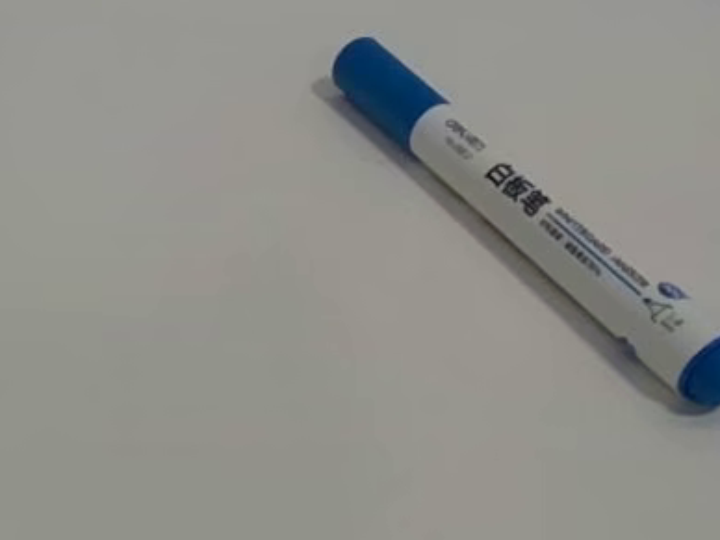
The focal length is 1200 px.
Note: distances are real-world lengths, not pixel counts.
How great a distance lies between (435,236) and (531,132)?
59mm

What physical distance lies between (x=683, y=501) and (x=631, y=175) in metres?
0.115

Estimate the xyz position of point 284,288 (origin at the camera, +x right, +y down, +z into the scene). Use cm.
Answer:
(-1.8, 0.5, 27.6)

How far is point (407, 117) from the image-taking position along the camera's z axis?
1.036 ft

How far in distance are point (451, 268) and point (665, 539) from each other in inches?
3.40

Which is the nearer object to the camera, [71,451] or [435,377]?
[71,451]

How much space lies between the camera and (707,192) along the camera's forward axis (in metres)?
0.324

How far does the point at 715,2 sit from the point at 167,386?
250mm

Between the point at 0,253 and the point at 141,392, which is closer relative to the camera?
the point at 141,392

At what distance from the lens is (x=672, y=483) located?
239 millimetres

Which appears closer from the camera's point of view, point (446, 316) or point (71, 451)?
point (71, 451)

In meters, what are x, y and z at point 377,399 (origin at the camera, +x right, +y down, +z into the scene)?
(0.003, 0.027, 0.249)

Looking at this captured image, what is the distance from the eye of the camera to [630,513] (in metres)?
0.232

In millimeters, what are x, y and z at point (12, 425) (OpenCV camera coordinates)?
(-70, 31, 233)

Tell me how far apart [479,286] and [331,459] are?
0.219 ft

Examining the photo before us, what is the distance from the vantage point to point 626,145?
33.9cm

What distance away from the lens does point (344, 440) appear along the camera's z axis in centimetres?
23.9

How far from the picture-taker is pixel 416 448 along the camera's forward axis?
24.0 centimetres

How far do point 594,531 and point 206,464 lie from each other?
75 millimetres

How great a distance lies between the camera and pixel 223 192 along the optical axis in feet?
0.995

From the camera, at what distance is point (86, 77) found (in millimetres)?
342
